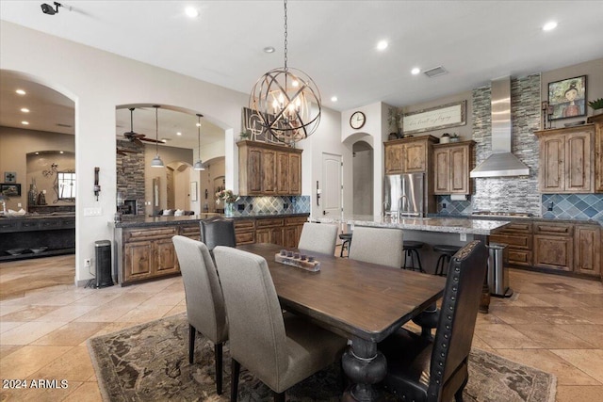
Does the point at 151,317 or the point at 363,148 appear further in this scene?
the point at 363,148

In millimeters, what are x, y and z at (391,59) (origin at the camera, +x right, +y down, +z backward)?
(1426, -2240, -4461)

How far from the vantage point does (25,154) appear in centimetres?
782

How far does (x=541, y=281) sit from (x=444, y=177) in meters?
2.51

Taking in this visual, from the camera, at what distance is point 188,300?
2.15 m

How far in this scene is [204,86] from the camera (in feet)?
17.0

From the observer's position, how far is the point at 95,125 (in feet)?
13.3

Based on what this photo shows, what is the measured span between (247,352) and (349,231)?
3.07 metres

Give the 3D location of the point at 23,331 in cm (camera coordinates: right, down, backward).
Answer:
(-269, 127, -272)

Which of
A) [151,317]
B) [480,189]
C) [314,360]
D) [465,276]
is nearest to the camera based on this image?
[465,276]

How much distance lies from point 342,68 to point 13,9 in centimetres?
426

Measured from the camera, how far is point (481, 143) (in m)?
5.62

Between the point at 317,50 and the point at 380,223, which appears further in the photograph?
the point at 317,50

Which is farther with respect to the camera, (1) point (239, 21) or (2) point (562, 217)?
(2) point (562, 217)

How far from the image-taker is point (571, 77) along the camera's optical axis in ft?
15.6

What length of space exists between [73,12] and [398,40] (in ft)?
13.3

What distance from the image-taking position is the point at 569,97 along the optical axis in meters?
4.76

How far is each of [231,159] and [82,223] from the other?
260 cm

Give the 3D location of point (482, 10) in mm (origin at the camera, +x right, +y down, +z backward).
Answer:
(2106, -2210, -3268)

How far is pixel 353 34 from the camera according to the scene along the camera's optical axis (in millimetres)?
3750

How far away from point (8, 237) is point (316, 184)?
651 centimetres

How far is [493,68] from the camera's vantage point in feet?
15.7

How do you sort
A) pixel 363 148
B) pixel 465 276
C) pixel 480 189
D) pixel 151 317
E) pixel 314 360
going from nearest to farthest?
pixel 465 276 → pixel 314 360 → pixel 151 317 → pixel 480 189 → pixel 363 148
